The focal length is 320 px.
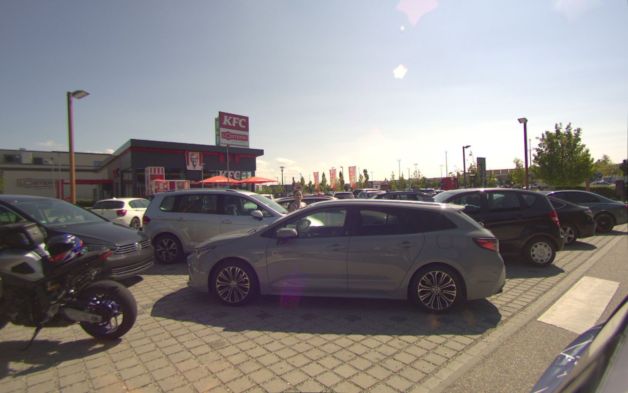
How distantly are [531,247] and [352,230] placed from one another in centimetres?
443

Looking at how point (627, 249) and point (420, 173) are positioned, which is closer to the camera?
point (627, 249)

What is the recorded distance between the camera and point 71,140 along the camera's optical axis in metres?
14.2

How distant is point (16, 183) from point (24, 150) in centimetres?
664

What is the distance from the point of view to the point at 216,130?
78.3m

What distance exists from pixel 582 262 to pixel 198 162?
35016mm

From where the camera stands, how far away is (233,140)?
247 ft

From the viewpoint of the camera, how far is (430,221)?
446cm

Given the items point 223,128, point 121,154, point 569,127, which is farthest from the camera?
point 223,128

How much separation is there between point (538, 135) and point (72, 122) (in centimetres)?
2594

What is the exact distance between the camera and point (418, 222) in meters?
4.37

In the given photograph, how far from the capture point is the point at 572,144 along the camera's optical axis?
19076 mm

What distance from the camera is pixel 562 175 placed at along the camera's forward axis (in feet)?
65.4

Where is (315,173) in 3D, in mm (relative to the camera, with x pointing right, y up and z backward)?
(1443, 4460, -76193)

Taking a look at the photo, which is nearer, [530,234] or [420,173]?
[530,234]

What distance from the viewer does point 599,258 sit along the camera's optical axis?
7.16 metres

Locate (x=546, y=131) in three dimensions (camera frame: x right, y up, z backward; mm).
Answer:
(15183, 3756, -20809)

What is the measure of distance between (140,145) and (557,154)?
33.3 m

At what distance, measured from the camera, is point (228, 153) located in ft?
127

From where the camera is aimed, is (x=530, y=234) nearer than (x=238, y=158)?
Yes

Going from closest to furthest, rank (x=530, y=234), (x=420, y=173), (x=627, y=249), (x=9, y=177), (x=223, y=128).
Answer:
1. (x=530, y=234)
2. (x=627, y=249)
3. (x=420, y=173)
4. (x=9, y=177)
5. (x=223, y=128)

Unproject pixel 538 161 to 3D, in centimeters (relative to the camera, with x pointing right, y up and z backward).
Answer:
(1431, 185, -2029)

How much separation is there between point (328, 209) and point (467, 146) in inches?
1414
